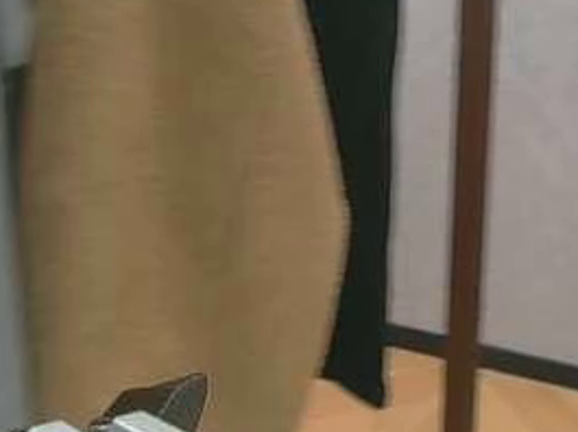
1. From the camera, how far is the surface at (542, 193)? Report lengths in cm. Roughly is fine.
180 cm
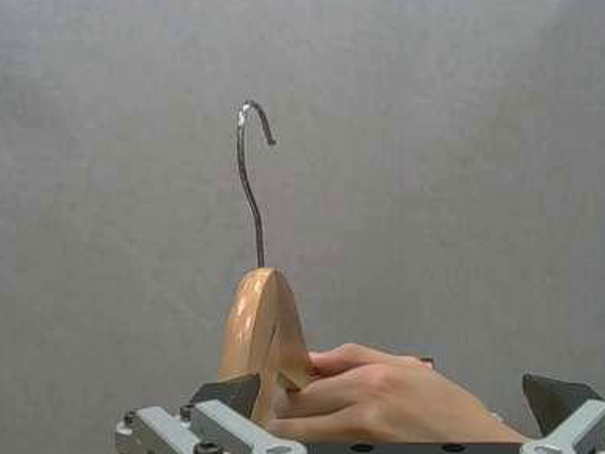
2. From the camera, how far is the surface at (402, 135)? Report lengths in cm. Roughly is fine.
165 cm
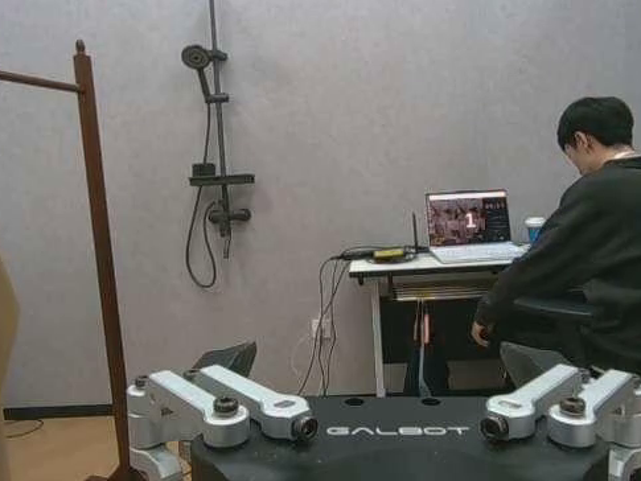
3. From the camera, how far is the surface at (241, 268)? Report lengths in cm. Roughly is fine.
245 cm
